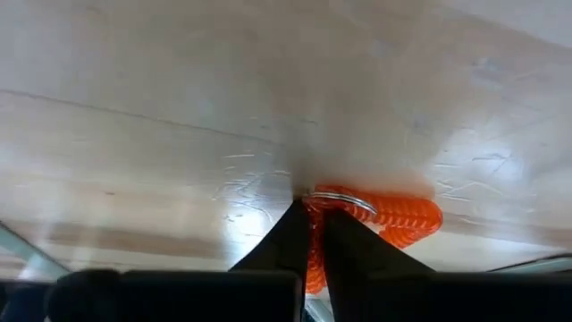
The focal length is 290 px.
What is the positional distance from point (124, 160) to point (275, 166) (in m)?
0.04

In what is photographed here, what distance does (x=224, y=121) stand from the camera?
0.06 m

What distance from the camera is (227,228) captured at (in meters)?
0.13

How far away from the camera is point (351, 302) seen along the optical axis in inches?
2.66

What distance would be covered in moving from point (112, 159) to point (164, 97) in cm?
3.2

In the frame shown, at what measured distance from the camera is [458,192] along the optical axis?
3.70 inches

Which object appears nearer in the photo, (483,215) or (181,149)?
(181,149)

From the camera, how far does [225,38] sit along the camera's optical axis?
1.85 inches

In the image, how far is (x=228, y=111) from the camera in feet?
0.20

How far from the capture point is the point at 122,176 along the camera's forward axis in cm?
8.6

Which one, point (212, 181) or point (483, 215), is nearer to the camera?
point (212, 181)

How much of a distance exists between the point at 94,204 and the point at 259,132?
0.08 metres

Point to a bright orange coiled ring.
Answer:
(393, 215)

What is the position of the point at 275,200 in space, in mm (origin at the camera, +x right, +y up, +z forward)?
(-4, -13, 101)

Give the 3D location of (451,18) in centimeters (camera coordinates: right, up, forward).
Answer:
(2.5, 2.2, 4.3)

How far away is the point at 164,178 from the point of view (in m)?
0.09

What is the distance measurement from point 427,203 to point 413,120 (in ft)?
0.16

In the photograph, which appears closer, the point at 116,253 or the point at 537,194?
the point at 537,194
